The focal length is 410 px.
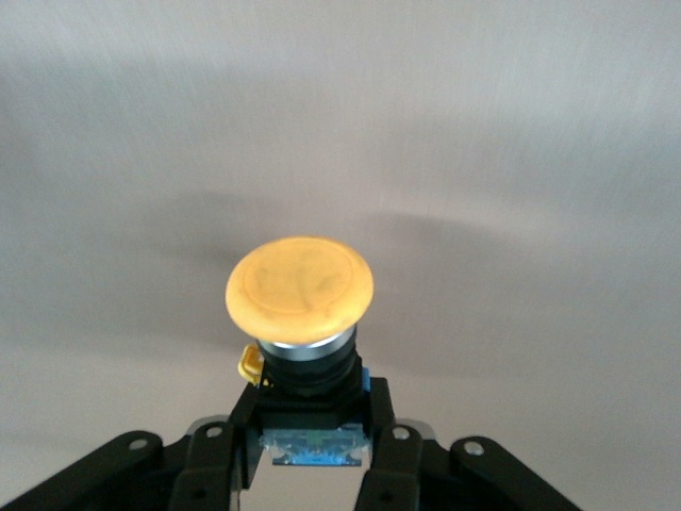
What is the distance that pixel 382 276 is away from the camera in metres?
0.199

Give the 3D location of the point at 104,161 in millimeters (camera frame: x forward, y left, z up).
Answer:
(184, 107, 44)

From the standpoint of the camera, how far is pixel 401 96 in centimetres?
17.0

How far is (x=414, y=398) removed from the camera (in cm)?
22.5

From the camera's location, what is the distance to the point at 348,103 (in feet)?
0.562

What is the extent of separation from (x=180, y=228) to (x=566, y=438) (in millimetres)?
237

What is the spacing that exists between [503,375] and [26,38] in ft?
0.874

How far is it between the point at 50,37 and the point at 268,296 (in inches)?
6.07

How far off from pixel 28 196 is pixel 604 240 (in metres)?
0.269

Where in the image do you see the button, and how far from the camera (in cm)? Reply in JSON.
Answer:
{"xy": [300, 310], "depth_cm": 10.1}

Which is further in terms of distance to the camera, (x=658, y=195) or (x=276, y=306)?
(x=658, y=195)

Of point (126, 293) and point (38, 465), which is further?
point (38, 465)

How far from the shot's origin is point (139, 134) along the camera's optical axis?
179 mm

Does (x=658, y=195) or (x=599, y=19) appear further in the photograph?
(x=658, y=195)

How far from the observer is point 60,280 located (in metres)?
0.207

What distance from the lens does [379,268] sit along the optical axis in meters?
0.198

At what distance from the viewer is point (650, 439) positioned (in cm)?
22.9

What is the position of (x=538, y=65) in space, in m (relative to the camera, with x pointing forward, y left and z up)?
(0.163, -0.078, 0.078)
